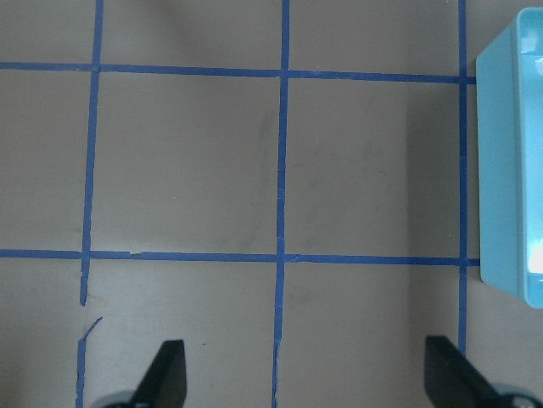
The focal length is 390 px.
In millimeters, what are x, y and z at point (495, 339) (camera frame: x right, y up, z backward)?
(289, -175, -510)

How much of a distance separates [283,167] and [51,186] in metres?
0.296

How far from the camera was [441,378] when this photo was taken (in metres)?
0.131

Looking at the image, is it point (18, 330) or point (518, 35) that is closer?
point (518, 35)

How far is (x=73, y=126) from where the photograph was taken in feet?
1.651

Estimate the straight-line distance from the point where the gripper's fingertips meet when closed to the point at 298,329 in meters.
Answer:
0.358

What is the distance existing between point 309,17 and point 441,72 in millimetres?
189

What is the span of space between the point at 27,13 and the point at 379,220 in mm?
529

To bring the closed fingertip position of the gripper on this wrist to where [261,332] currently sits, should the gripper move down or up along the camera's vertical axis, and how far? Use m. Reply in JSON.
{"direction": "down", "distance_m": 0.106}

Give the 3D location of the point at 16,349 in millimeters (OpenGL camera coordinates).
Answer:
(-322, -183, -492)

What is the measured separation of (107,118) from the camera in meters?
0.505

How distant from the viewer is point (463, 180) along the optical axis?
1.692 ft

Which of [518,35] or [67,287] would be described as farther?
[67,287]

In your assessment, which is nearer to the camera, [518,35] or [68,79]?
[518,35]

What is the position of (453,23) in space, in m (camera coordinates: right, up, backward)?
(0.240, 0.240, -0.523)

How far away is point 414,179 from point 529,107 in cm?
18.1

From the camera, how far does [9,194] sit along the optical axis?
49.8 cm

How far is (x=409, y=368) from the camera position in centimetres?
50.5

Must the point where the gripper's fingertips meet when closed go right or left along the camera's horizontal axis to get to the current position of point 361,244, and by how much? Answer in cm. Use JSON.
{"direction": "right", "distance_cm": 10.2}

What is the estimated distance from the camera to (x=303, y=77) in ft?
1.688

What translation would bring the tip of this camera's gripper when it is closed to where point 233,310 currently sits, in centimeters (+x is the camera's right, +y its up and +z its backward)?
(-6.2, -7.8, -34.1)

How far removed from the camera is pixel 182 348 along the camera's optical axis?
0.474 ft

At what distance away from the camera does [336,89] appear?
1.690 ft

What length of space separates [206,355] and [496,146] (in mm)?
441

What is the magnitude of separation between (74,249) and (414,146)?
456mm
